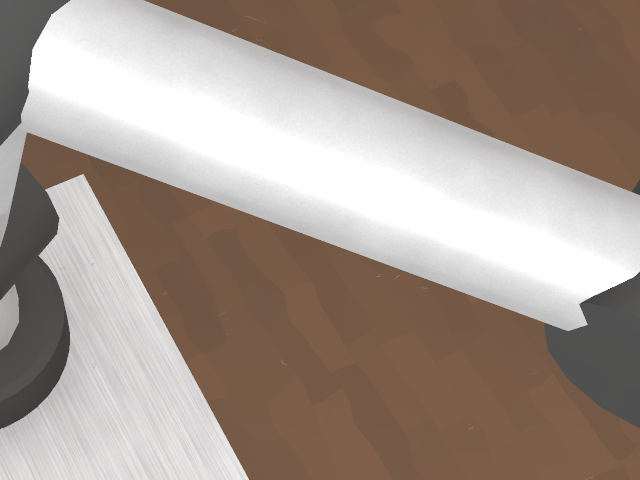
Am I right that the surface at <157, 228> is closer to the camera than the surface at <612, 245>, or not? no
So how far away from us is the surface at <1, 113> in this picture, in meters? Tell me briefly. Its depth is about 0.63 metres.
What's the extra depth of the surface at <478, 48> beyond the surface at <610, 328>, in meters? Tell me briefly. About 1.31 metres further away.
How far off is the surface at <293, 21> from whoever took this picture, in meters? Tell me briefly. Maybe 2.03 metres.
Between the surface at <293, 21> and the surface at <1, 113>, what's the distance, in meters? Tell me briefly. Roughly 1.41 metres.
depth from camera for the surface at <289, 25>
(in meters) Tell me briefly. The surface at <289, 25> sits about 2.02 metres away.
